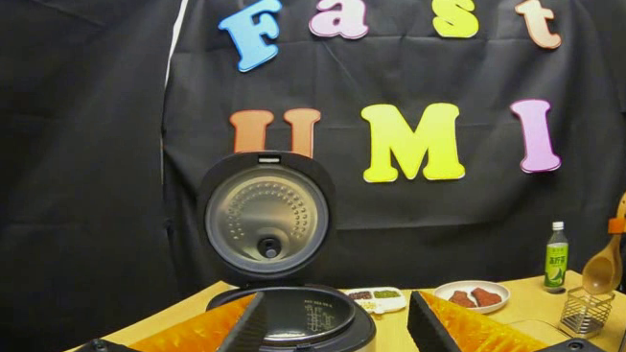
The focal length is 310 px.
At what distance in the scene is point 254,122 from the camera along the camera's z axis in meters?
1.081

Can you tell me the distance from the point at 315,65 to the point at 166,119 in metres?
0.618

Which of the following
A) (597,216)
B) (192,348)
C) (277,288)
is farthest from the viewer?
(597,216)

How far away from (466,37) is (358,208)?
861 millimetres

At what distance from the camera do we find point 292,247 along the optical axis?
1.655 feet

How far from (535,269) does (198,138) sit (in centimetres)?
135.5

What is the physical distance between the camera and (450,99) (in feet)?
3.284

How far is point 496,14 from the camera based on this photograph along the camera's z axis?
0.943 meters

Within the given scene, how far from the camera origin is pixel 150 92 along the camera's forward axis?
994 mm

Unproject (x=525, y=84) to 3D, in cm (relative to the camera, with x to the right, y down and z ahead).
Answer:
(80.5, -39.6, 91.2)

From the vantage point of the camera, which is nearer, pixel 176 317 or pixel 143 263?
pixel 176 317

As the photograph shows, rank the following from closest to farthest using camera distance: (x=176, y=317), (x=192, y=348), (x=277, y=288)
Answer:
(x=192, y=348), (x=277, y=288), (x=176, y=317)

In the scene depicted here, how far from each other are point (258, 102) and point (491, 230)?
3.255 feet

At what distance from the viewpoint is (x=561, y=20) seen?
2.742 ft

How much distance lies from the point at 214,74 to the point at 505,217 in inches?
49.29

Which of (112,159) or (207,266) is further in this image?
(207,266)

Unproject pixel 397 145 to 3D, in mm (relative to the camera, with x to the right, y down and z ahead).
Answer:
(290, -120, 1021)

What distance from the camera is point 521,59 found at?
2.972 feet

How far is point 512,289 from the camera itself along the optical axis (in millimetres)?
672

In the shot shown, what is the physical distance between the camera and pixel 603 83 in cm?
76.2

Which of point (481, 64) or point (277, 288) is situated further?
point (481, 64)

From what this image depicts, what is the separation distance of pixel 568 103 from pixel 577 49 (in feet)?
1.043

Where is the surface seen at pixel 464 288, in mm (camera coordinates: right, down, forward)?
(414, 364, 728)
